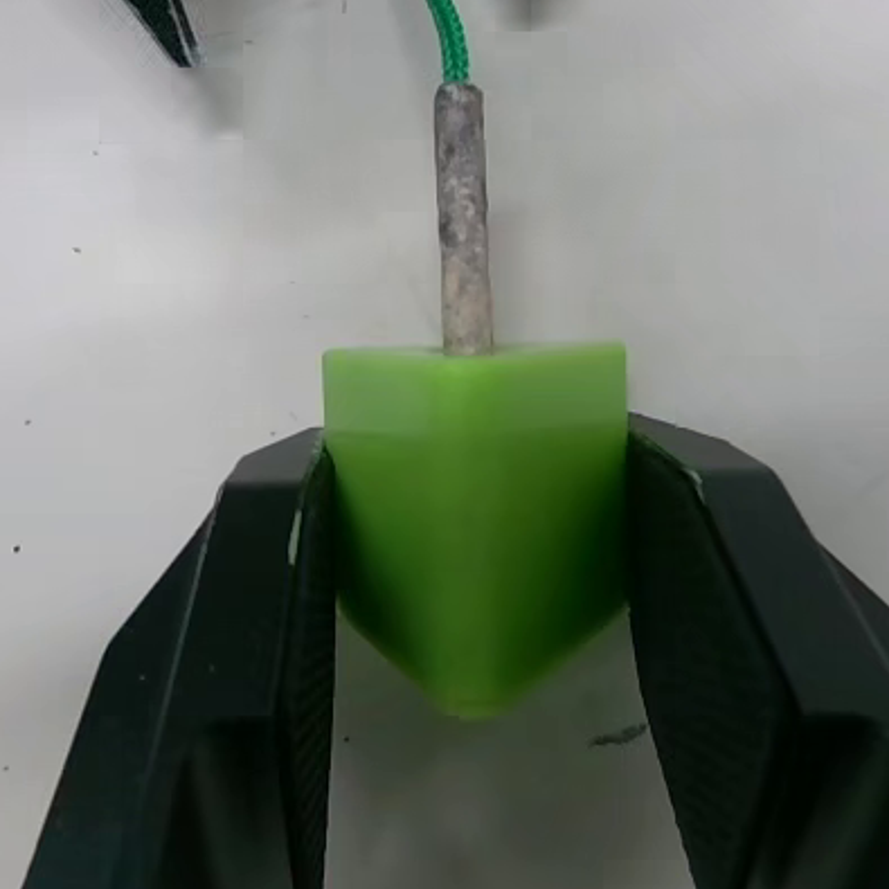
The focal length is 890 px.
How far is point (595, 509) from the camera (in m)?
0.082
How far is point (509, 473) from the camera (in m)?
0.074
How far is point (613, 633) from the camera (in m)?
0.090
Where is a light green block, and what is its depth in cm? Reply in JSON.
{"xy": [480, 464], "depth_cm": 7.3}
